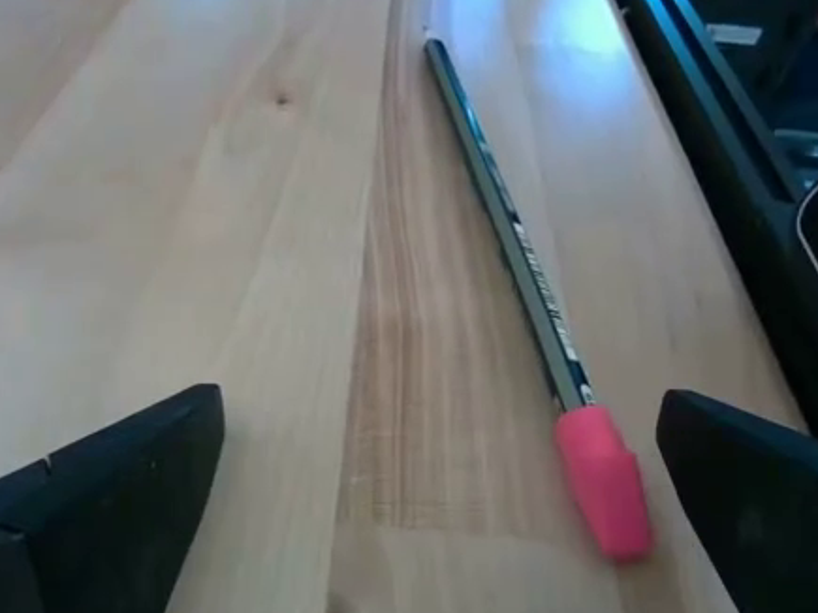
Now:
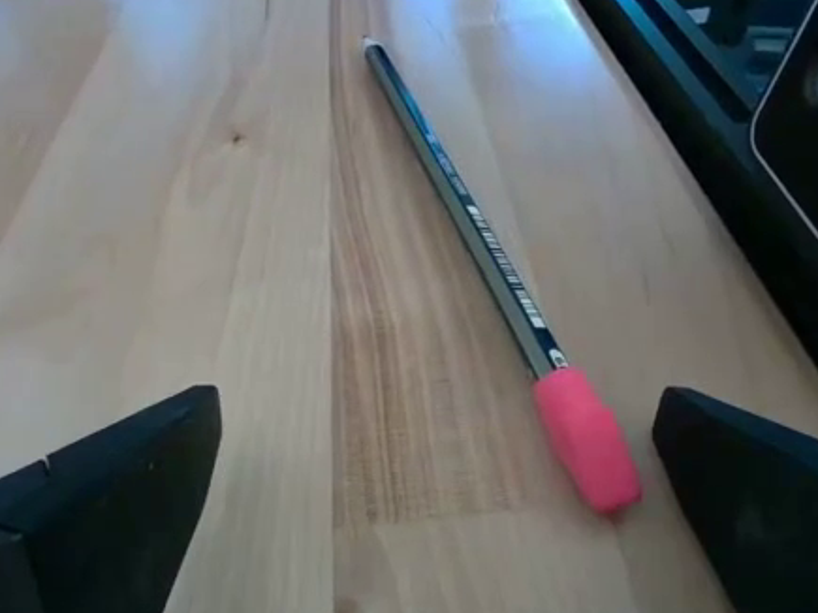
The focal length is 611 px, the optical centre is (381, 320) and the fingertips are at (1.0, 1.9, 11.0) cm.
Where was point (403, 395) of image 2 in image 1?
[422, 398]
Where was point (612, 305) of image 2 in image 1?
[639, 351]
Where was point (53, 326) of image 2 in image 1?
[59, 255]
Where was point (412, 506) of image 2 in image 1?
[419, 513]
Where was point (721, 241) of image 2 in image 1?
[745, 310]
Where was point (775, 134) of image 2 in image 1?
out of view
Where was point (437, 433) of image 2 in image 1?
[452, 444]
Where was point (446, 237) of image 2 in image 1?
[485, 248]
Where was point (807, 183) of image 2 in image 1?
out of view
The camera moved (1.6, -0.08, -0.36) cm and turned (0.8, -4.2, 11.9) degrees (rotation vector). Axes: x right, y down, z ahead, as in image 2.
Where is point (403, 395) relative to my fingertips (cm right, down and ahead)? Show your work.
In image 1: (422, 398)
Lens distortion: small
Corrected for the turn = (422, 398) rotated by (-0.8, 4.2, -11.9) degrees = (483, 392)
Disparity in x = 483 − 403 = 80 px
Pixels from centre = 483 − 381 = 102 px
Depth = (focal length × move right − pixels from centre × move ahead) / disparity = (611 × 1.6 − 102 × (-0.36)) / 80 = (977.6 − (-36.72)) / 80 = 1014.32 / 80 = 12.7 cm
Right of the camera = (x − centre x) × depth / focal length = (403 − 381) × 12.7 / 611 = 0.5 cm
Down from the camera = (y − centre y) × depth / focal length = (395 − 320) × 12.7 / 611 = 1.6 cm
From the fingertips = (right, down, depth) − fingertips = (0.5, 1.6, 12.7) − (1.0, 1.9, 11.0) = (-0.5, -0.3, 1.7) cm
Between the fingers? no
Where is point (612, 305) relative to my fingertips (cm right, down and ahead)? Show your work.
In image 1: (639, 351)
Lens distortion: small
Corrected for the turn = (639, 351) rotated by (-0.8, 4.2, -11.9) degrees = (695, 300)
Disparity in x = 695 − 612 = 83 px
Pixels from centre = 695 − 381 = 314 px
Depth = (focal length × move right − pixels from centre × move ahead) / disparity = (611 × 1.6 − 314 × (-0.36)) / 83 = (977.6 − (-113.04)) / 83 = 1090.64 / 83 = 13.1 cm
Right of the camera = (x − centre x) × depth / focal length = (612 − 381) × 13.1 / 611 = 5.0 cm
Down from the camera = (y − centre y) × depth / focal length = (305 − 320) × 13.1 / 611 = -0.3 cm
From the fingertips = (right, down, depth) − fingertips = (5.0, -0.3, 13.1) − (1.0, 1.9, 11.0) = (4.0, -2.2, 2.1) cm
Between the fingers? no
